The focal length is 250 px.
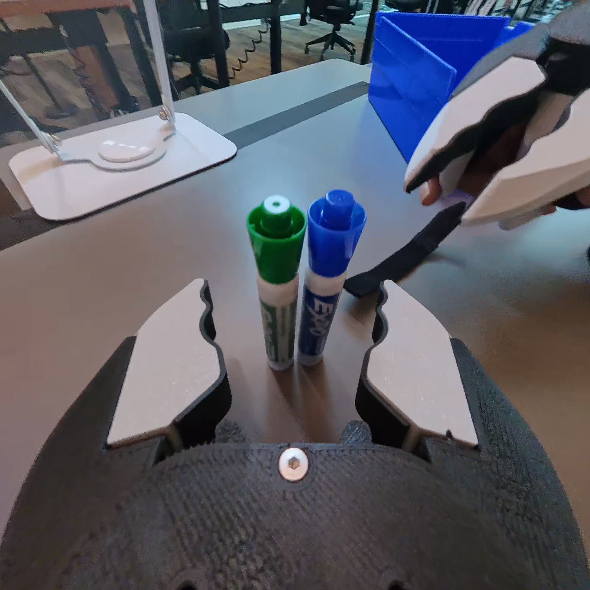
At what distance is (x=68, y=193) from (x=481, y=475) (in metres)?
0.372

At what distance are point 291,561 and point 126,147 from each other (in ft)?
1.302

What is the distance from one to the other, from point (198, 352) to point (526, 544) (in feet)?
0.277

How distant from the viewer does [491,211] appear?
11.1 cm

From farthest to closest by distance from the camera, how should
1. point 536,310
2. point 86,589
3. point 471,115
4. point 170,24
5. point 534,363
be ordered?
point 170,24, point 536,310, point 534,363, point 471,115, point 86,589

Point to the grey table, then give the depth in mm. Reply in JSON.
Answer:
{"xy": [96, 303], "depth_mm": 189}

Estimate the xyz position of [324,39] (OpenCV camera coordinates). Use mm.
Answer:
(373, -3250, 3145)

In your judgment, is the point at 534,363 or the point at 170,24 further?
the point at 170,24

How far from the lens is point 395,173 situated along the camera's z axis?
0.310 meters

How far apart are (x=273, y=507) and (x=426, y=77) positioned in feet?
1.214

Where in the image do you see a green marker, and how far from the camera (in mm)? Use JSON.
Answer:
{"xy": [277, 287], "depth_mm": 91}

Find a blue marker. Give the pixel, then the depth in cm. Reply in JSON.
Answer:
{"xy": [324, 287], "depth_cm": 9.7}

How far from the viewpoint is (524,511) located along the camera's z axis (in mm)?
47

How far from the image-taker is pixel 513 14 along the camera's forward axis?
10.665 ft

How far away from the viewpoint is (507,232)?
0.254m

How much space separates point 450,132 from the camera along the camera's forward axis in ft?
0.416

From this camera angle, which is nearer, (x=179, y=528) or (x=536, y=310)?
(x=179, y=528)

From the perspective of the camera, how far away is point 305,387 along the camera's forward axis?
16.0 centimetres

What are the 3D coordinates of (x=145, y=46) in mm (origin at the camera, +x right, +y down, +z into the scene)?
(-837, -1387, 1382)

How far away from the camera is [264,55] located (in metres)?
3.033

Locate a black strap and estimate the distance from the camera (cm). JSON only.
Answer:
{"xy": [405, 255], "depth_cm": 22.4}
